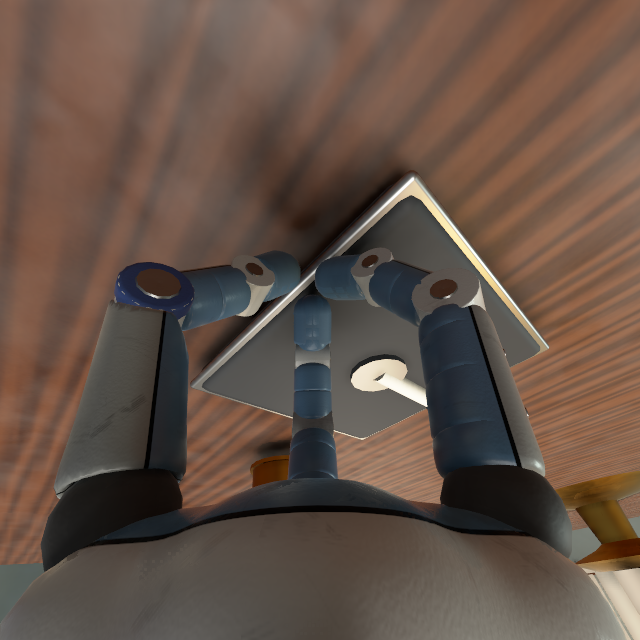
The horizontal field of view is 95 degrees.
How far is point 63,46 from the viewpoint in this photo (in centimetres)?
9.2

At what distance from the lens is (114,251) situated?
144 millimetres

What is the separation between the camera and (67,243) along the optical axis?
0.453 feet

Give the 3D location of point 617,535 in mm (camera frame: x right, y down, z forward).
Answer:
(737, 534, 717)

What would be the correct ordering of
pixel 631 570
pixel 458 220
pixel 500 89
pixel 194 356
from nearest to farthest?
pixel 500 89, pixel 458 220, pixel 194 356, pixel 631 570

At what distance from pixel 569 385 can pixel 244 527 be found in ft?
1.292

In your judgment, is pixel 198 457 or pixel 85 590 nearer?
pixel 85 590

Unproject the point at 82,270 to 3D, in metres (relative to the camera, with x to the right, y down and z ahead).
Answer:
(-0.122, -0.025, 0.149)

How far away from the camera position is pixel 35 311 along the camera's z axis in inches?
6.46

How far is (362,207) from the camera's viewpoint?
142 mm

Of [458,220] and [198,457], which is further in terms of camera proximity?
[198,457]

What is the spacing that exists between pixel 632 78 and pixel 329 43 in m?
0.123

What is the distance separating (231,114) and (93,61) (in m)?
0.044

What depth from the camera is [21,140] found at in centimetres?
10.8

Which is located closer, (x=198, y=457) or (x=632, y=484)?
(x=198, y=457)

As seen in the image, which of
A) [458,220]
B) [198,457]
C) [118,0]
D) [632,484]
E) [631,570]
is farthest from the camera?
[632,484]

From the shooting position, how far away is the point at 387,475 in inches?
18.56

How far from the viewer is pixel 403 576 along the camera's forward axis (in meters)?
0.025

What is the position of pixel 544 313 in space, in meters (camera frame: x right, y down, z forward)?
(0.168, -0.005, 0.216)

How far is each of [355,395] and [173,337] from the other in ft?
0.588

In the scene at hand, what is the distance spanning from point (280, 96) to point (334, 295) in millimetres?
77

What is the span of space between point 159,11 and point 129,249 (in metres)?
0.093

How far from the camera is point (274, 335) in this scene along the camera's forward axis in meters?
0.166
